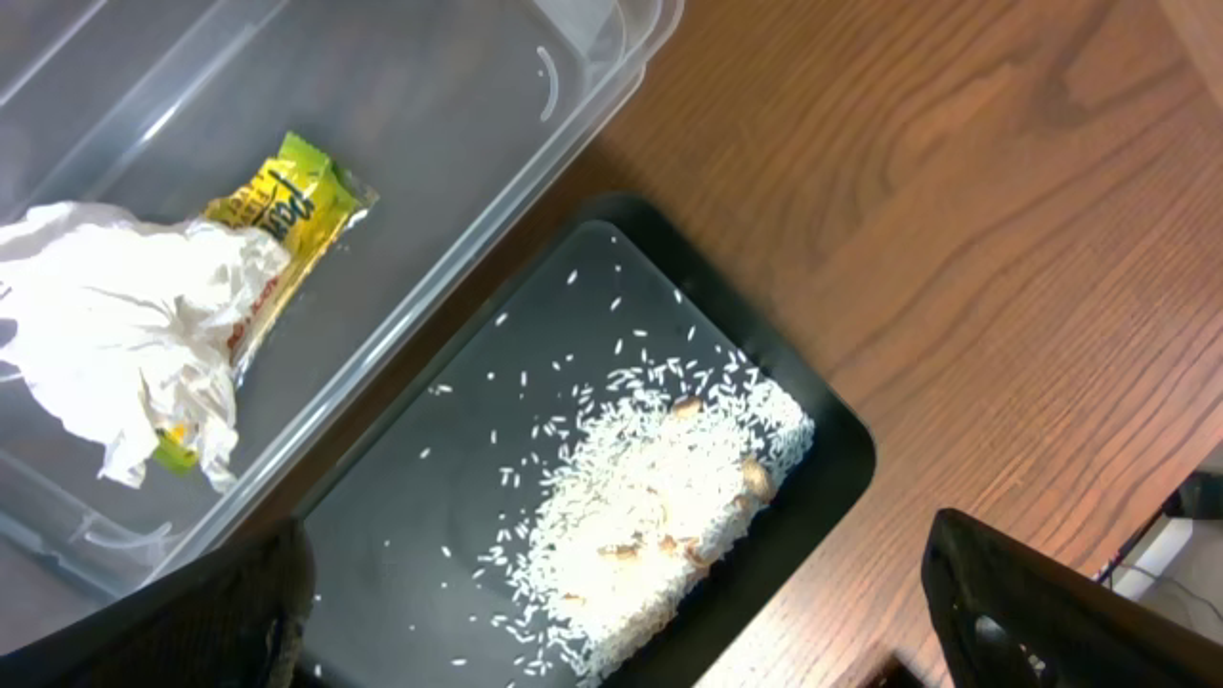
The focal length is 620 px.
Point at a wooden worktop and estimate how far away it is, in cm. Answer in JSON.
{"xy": [956, 230], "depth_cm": 33.2}
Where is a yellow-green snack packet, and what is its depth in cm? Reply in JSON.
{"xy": [297, 199], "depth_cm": 24.6}
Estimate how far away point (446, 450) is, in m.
0.287
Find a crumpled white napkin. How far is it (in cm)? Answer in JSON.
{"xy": [134, 325], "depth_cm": 21.9}
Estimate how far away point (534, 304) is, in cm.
28.7
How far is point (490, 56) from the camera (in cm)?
26.9
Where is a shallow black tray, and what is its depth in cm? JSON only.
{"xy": [818, 453], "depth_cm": 32.2}
